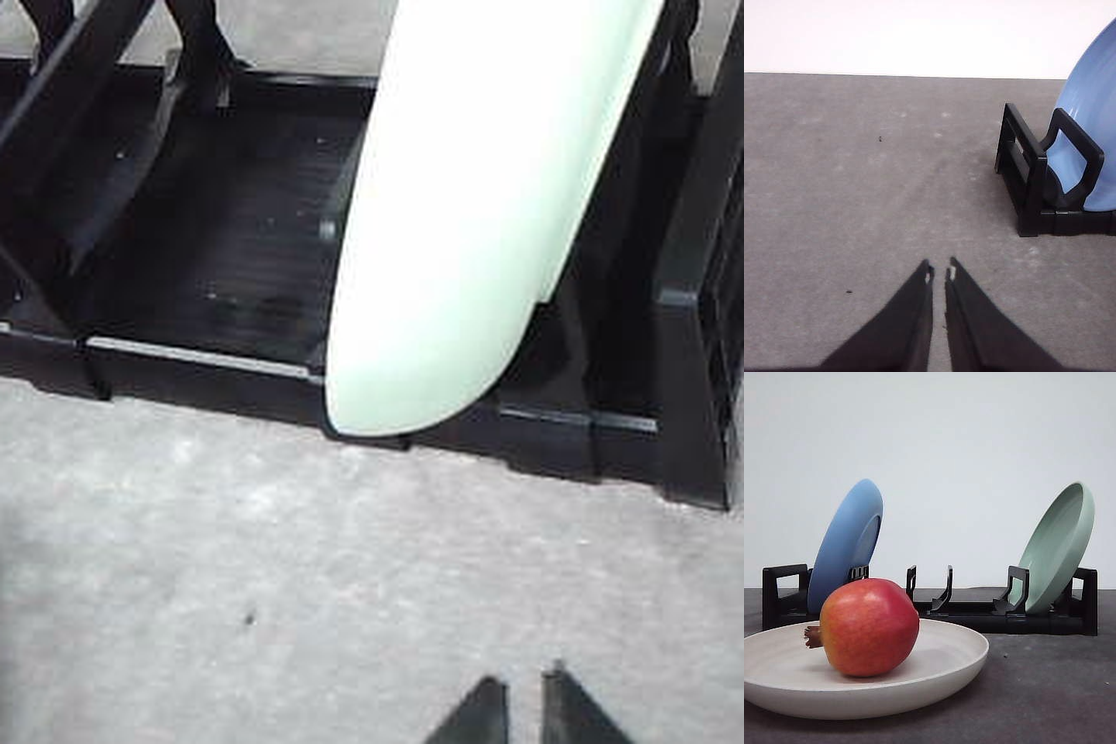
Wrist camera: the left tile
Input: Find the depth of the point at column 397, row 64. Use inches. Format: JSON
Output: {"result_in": 5.9}
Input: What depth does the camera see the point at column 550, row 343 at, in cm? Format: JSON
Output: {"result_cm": 24.2}
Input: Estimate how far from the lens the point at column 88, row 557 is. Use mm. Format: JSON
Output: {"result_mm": 309}
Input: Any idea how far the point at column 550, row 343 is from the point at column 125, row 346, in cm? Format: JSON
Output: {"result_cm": 12.7}
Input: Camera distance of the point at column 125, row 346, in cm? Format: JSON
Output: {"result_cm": 31.7}
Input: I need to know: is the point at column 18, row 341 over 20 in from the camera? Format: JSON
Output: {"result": false}
